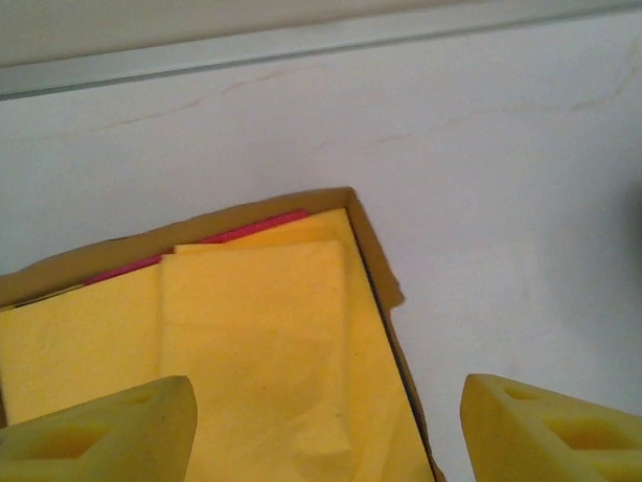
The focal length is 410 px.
How far is the point at [480, 364] from where the picture was taken (centimeters)? Tell me briefly.

In this image, the depth of the point at [480, 364] is roughly 23.5 centimetres.

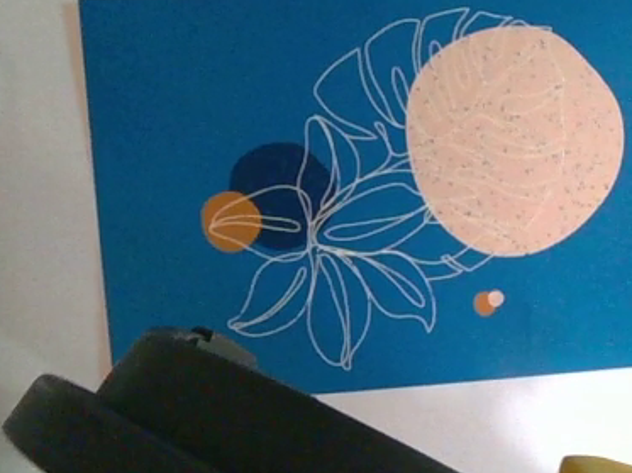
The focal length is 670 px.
How far is the point at [454, 243] from where the picture was taken (centimeters)? Tell me briefly.

In this image, the depth of the point at [454, 243] is roughly 69.7 centimetres.

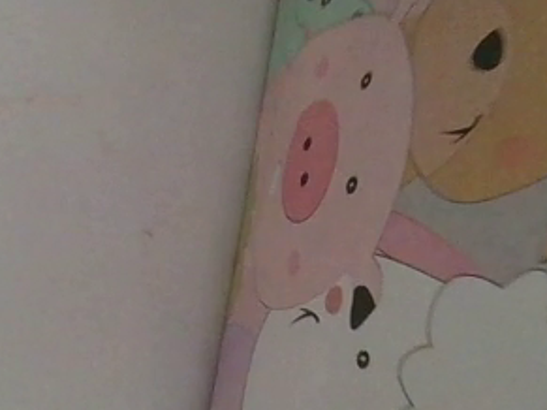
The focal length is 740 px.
How far is the point at [427, 194] from where the picture was taken (centimeters)? Tell me briefly.

In this image, the depth of the point at [427, 194] is roughly 13.8 centimetres.

